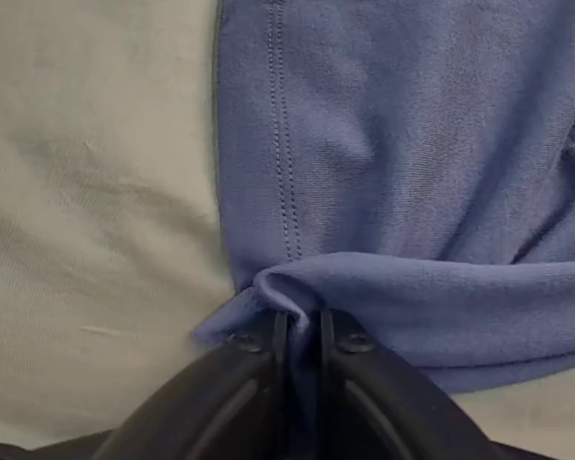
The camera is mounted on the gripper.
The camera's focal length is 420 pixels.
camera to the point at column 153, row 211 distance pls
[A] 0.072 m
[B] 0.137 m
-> B
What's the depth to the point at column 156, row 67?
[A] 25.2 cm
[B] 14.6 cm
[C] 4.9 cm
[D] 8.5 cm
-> B
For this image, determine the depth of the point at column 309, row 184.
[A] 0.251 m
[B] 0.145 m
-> B
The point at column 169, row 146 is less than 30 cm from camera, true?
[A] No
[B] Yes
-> B
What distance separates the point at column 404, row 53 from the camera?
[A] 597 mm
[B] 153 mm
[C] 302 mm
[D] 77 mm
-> B
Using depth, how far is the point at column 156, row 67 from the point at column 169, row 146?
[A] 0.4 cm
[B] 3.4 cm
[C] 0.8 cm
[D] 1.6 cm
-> B
